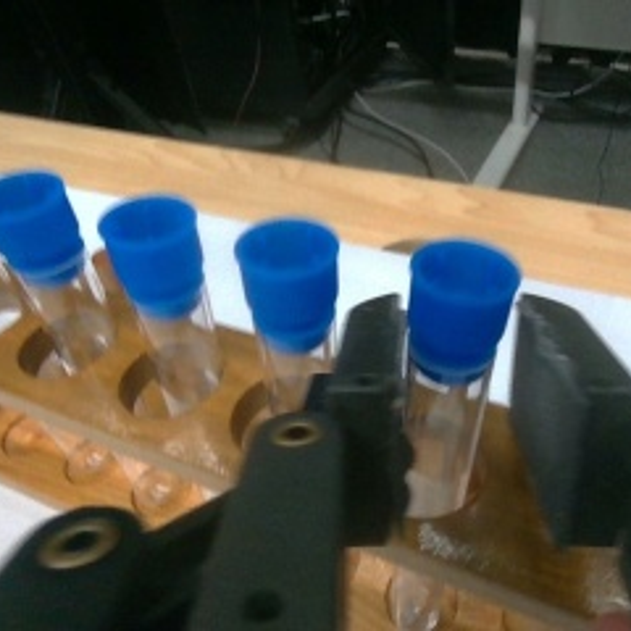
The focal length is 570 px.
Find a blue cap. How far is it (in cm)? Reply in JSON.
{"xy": [287, 248], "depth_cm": 9.3}
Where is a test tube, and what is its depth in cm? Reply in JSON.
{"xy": [466, 277], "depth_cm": 7.8}
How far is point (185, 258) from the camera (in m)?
0.100
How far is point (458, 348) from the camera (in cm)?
7.3
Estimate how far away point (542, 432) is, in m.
0.082
